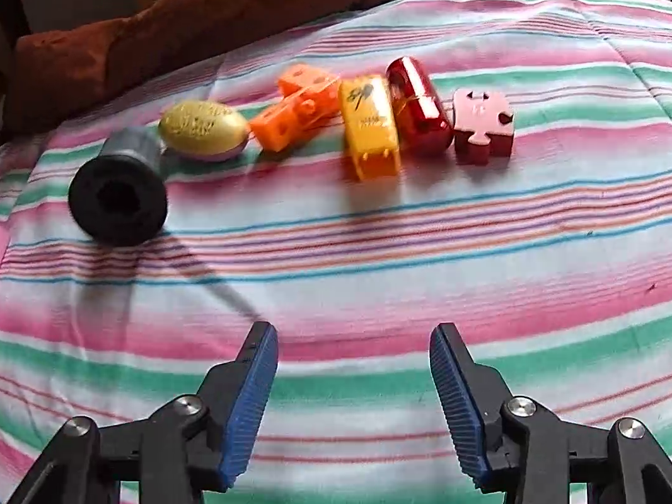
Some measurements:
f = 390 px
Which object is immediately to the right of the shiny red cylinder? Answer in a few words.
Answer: The pinkish puzzle-piece block
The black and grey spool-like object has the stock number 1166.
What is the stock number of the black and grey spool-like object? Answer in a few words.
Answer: Stock number 1166
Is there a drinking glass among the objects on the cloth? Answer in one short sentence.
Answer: No, there is no drinking glass on the cloth.
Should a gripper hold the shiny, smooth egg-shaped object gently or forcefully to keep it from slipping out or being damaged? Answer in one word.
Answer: Gently
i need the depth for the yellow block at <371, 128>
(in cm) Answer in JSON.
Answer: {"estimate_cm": 18.0}
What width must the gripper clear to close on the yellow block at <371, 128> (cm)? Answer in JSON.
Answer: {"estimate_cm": 2.4}
